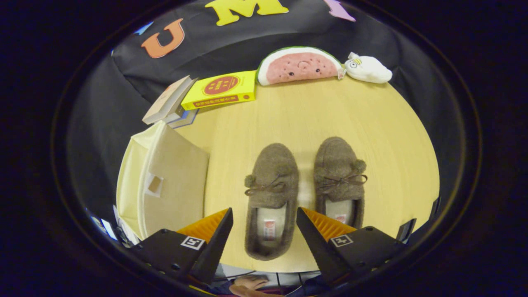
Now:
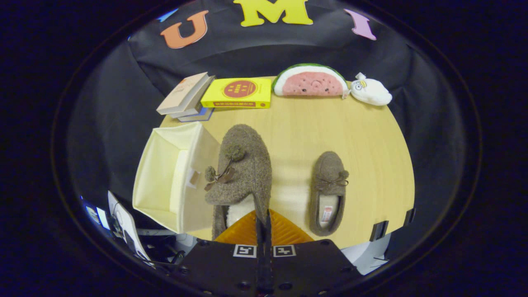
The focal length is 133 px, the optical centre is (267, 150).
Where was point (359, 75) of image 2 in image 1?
[351, 54]
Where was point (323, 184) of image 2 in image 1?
[329, 185]
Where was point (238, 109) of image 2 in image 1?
[221, 106]
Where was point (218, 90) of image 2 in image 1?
[199, 90]
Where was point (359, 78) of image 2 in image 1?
[352, 57]
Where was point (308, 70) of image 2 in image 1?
[291, 52]
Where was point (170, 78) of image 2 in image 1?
[158, 88]
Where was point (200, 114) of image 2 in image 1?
[182, 118]
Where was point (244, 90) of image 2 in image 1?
[225, 85]
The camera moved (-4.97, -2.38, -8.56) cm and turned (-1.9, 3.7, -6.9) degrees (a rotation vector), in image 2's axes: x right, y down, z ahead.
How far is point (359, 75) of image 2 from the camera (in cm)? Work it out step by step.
Match in image 1: (351, 54)
Lens distortion: too large to triangulate
Estimated depth ~ 40.7 cm
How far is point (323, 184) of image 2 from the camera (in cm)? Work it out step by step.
Match in image 1: (329, 185)
Lens distortion: too large to triangulate
Estimated depth ~ 25.5 cm
